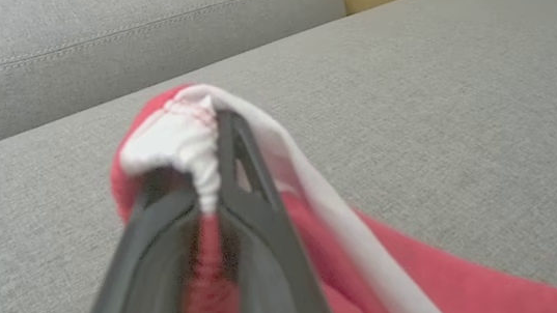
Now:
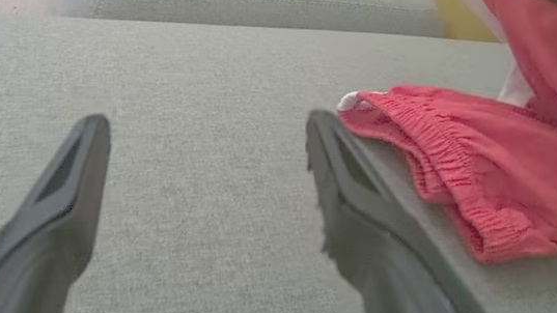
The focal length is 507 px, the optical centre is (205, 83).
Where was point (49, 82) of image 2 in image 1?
out of view
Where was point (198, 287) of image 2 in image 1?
out of view
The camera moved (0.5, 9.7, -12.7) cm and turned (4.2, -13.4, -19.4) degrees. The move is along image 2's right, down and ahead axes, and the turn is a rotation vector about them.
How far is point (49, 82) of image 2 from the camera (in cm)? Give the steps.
Match in image 1: out of view, so can't triangulate
Depth by eye ≈ 33.1 cm
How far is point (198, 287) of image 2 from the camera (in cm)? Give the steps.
Match in image 1: out of view, so can't triangulate
Depth by eye ≈ 22.1 cm
